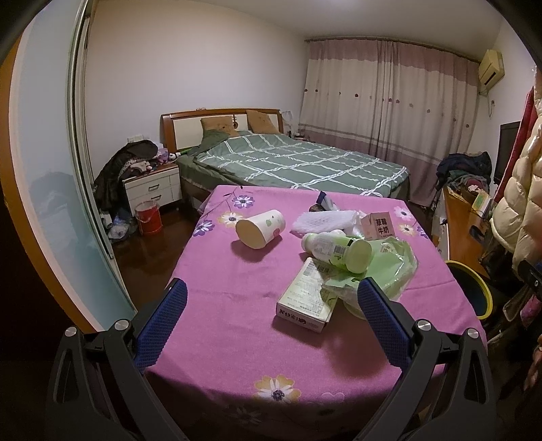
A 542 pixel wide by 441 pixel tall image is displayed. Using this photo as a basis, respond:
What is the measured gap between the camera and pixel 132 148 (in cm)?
160.1

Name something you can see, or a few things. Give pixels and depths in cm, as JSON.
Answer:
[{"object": "green plastic bag", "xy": [390, 271], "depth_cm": 24.9}, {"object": "flat carton", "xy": [307, 300], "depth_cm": 28.0}, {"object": "green-capped bottle", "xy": [335, 251], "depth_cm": 30.7}]

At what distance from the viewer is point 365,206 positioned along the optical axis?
60.8 cm

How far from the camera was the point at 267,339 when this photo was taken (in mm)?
256

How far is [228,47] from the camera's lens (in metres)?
2.046

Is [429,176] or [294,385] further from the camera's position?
[429,176]

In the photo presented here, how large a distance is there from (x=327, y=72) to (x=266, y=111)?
1403mm

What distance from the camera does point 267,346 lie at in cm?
24.7

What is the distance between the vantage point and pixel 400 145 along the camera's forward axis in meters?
2.554

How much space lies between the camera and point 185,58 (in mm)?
1773

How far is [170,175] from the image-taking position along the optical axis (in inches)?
74.98

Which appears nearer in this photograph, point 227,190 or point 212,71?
point 227,190

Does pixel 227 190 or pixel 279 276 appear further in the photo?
pixel 227 190

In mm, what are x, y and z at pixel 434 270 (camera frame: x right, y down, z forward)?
(389, 110, 366)

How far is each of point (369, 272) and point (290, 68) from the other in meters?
3.836

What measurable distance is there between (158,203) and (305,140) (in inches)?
111.36

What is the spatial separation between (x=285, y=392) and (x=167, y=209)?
7.421 feet

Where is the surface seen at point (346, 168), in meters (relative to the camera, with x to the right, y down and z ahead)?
(0.690, -0.487, 1.723)
